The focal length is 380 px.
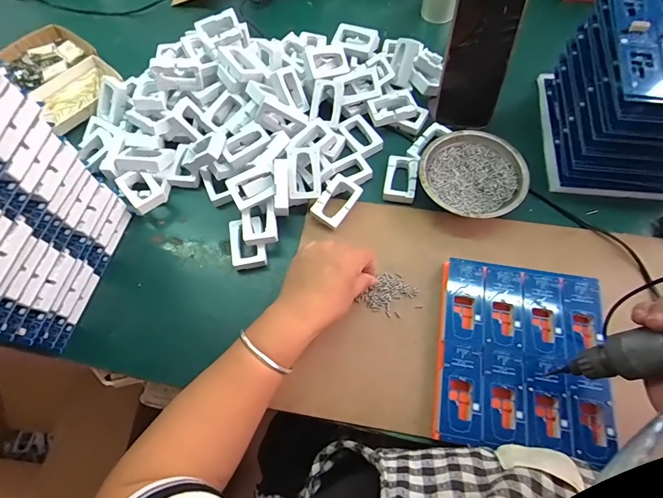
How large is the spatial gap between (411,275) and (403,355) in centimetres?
9.3

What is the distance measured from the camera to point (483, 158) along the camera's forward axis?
0.484 metres

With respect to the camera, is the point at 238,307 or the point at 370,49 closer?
the point at 238,307

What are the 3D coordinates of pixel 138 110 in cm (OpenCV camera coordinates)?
(-26.6, -19.0, 52.8)

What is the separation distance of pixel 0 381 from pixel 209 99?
3.224ft

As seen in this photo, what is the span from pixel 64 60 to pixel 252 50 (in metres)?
0.326

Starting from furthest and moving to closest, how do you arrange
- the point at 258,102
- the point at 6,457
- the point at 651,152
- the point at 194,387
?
the point at 6,457
the point at 258,102
the point at 651,152
the point at 194,387

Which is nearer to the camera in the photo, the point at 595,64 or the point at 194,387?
the point at 194,387

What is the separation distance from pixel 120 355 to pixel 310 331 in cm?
22.9

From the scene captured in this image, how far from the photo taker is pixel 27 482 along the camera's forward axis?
2.850 ft

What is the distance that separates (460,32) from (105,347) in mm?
859

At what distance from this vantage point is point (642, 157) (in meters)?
0.413

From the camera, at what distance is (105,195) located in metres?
0.448

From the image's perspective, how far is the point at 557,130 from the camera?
478 mm

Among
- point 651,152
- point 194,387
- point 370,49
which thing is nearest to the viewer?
point 194,387

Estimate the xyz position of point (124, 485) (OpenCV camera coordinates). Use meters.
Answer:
(-0.149, 0.171, 0.277)

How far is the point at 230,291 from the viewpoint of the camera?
0.466 meters

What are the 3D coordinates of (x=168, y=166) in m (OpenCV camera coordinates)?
(-0.218, -0.110, 0.513)

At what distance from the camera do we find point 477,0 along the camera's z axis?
2.384 ft

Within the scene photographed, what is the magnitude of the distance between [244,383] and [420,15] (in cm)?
62.7

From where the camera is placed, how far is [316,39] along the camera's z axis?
56.9 centimetres

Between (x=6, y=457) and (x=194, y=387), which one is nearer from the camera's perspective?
(x=194, y=387)

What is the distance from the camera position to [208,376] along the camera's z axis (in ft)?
1.045
